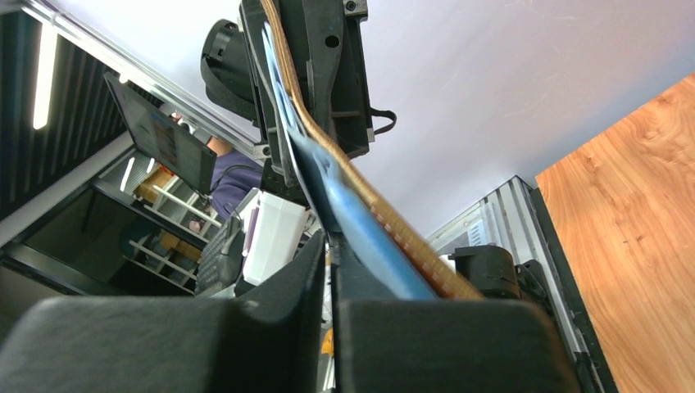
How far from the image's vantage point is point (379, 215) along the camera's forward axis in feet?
0.354

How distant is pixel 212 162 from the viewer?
601 mm

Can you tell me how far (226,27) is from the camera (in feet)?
0.919

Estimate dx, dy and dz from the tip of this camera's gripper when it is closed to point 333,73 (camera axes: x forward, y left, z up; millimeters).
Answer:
(31, -1, 81)

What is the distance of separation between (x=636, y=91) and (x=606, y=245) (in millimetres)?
273

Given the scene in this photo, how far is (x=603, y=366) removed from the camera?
0.384 m

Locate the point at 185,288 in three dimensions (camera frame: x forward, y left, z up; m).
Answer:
(4.307, 1.945, -1.156)

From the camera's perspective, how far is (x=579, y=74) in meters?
0.550

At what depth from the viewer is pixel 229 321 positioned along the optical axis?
34 millimetres

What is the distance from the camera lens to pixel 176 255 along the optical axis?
4342 mm

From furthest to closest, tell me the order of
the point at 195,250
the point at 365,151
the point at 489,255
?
the point at 195,250, the point at 489,255, the point at 365,151

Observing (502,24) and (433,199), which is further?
(433,199)

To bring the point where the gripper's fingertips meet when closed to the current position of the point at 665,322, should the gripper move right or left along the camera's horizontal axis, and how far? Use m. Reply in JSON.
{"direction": "right", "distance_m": 0.332}

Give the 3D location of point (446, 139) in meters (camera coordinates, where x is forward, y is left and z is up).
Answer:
(0.663, -0.192, 0.103)

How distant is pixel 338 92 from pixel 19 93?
3.442m

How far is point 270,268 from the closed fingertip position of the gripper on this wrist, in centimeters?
31.8

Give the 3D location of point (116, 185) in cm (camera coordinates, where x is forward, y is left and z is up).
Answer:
(412.6, 268.0, 10.7)

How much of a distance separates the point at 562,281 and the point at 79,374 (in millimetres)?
568

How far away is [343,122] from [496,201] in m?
0.570

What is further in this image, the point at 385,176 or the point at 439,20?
the point at 385,176

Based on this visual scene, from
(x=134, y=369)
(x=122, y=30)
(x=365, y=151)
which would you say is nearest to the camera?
(x=134, y=369)

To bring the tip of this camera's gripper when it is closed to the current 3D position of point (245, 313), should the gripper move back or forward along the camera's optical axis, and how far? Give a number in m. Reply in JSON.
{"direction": "back", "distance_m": 0.110}

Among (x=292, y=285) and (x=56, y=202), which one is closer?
(x=292, y=285)

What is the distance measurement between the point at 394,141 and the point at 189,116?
409 mm

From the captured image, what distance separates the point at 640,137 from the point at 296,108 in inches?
22.32

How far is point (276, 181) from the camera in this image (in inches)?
13.50

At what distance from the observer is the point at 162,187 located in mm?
4105
